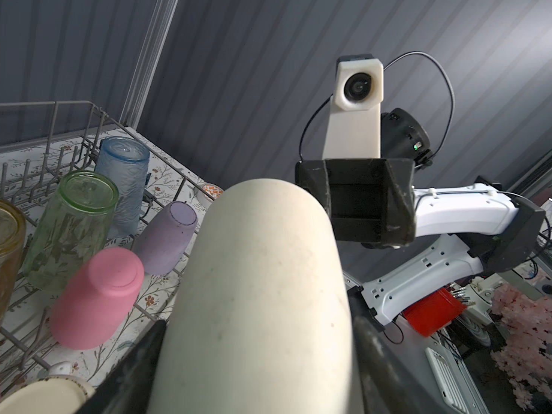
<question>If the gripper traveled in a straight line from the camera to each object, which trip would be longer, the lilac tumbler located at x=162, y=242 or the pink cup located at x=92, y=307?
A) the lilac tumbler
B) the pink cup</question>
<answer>A) the lilac tumbler</answer>
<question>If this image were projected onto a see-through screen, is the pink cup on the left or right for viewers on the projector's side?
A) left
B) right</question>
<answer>A) left</answer>
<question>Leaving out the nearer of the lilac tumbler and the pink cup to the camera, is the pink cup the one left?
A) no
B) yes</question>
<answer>A) no</answer>
